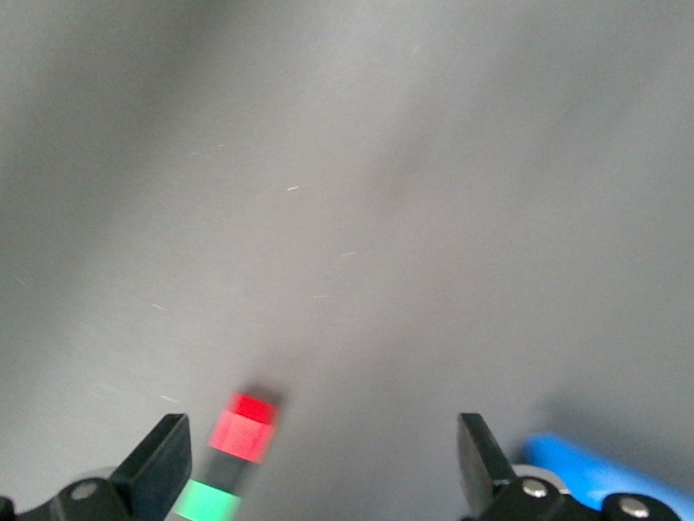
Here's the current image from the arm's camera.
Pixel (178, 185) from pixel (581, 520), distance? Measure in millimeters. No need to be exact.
~339 mm
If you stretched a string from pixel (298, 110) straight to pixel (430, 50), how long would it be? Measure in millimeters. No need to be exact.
~114 mm
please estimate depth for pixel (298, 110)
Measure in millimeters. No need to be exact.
~357 mm
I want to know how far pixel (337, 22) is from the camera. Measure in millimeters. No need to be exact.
~350 mm
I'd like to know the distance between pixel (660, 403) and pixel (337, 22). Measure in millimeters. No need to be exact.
~442 mm
